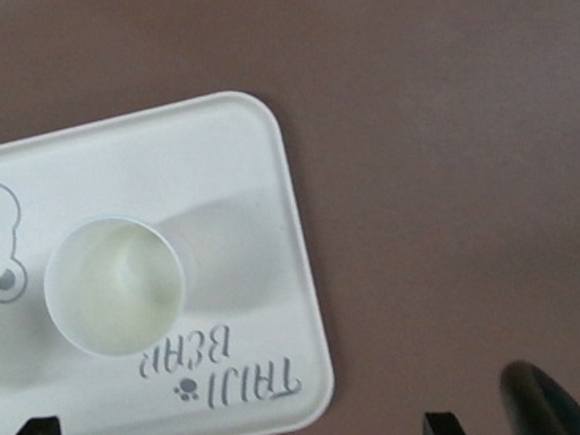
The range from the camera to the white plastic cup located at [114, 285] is 40.7cm.
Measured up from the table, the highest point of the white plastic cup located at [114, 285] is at 7.5cm.
